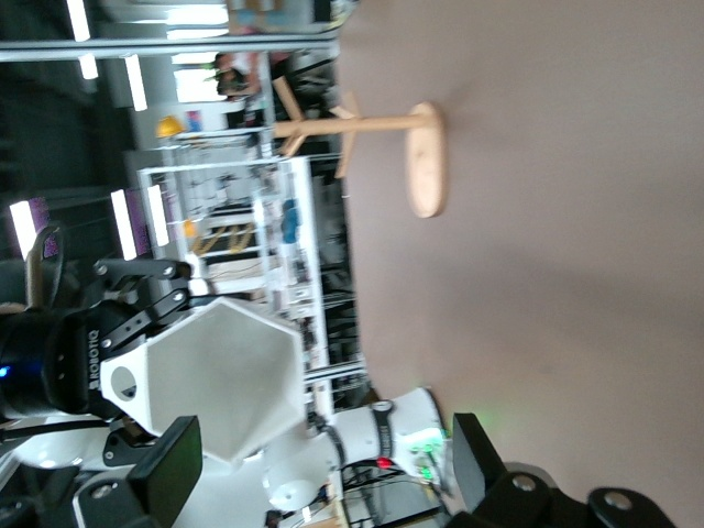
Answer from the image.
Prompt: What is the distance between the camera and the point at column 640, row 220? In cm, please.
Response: 40.5 centimeters

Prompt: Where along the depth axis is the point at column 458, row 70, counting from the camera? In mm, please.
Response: 692 millimeters

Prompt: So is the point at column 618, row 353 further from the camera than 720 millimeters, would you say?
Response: No

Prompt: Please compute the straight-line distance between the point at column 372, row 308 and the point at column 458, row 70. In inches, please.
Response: 36.0 inches

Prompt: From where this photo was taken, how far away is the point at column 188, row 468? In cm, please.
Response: 13.8 centimeters

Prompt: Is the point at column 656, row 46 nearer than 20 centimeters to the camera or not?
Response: No

